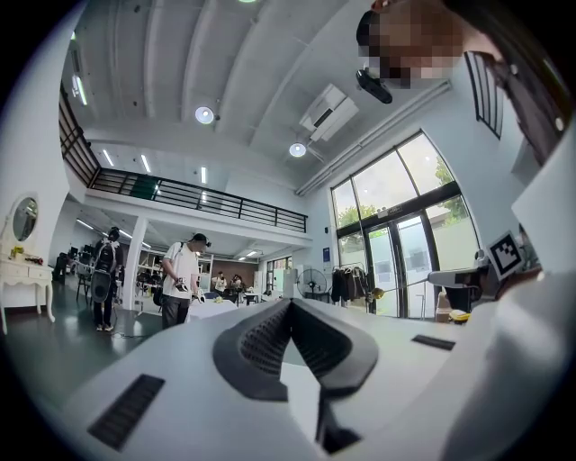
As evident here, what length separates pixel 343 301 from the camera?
3.58 m

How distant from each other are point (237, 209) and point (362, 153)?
426.3 cm

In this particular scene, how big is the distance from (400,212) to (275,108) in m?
4.63

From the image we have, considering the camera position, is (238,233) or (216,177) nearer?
(238,233)

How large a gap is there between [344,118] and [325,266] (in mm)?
4432

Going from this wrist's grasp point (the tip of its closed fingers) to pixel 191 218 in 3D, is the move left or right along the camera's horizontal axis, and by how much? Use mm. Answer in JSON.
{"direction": "left", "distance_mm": 2579}

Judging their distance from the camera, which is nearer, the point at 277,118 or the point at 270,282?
the point at 277,118

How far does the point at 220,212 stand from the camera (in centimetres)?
405.5

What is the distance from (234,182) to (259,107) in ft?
8.80

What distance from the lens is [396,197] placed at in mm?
2842

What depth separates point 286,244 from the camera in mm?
4625

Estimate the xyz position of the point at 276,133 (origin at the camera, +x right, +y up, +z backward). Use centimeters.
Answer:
(-40.8, 349.1, -423.3)

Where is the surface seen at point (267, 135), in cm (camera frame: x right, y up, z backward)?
(-73.9, 347.0, -429.1)

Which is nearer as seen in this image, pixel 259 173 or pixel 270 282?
pixel 259 173

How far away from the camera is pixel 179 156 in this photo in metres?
3.57

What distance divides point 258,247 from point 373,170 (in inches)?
197.13

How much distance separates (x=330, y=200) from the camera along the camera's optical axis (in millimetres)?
4697

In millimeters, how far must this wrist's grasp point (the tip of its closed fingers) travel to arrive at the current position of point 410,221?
3703

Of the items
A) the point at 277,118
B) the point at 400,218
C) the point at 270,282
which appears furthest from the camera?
the point at 270,282

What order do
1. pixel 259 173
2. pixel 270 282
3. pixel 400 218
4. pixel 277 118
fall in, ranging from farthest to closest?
1. pixel 270 282
2. pixel 259 173
3. pixel 277 118
4. pixel 400 218

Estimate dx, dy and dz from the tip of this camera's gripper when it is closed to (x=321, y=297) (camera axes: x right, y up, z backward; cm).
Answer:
(103.3, -200.9, -380.1)

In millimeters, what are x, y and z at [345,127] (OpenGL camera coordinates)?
(1857, 3396, -3606)

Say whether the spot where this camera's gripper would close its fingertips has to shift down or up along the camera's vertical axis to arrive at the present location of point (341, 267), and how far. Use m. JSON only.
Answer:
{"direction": "down", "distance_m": 1.070}

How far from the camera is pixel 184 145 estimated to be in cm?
370.8

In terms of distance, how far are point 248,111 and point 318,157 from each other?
280.7 centimetres

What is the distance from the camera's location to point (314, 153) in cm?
412.7

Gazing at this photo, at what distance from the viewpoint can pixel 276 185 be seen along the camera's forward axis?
17.525 feet
